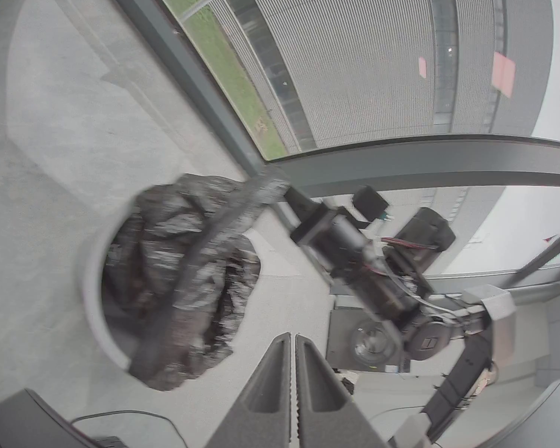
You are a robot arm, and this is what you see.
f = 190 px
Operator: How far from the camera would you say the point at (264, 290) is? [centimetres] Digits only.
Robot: 78.3
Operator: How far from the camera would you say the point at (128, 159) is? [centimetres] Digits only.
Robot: 32.4
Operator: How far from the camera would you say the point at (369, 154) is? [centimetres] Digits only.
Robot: 54.2
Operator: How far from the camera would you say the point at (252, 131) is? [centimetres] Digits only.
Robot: 62.1
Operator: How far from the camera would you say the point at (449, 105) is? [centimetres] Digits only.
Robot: 37.7
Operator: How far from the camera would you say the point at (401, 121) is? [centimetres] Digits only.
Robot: 47.5
